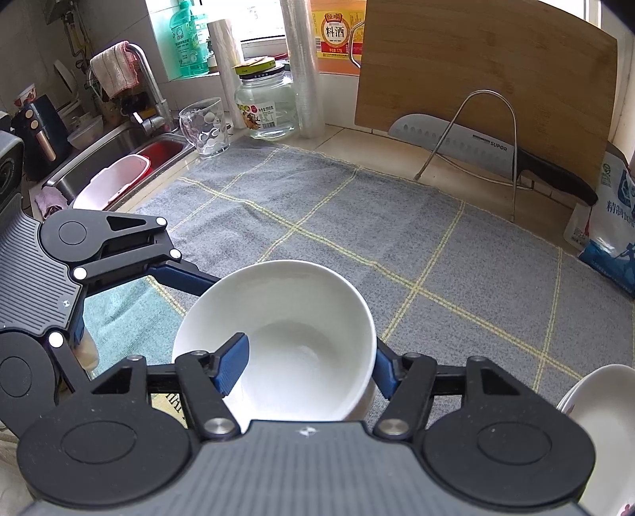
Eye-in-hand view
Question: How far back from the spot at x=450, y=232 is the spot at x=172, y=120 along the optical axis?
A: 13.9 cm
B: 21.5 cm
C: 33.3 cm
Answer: C

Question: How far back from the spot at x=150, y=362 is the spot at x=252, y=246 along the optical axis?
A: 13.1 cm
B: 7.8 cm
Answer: B

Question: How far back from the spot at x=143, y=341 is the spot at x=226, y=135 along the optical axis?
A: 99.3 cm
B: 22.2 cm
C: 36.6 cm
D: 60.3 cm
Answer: B

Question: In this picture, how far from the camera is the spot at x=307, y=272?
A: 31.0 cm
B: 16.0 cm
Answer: B

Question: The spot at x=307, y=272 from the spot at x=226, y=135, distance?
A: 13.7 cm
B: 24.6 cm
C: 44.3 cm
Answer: C

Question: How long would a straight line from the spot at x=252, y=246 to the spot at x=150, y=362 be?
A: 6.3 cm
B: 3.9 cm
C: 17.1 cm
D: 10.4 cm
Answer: C

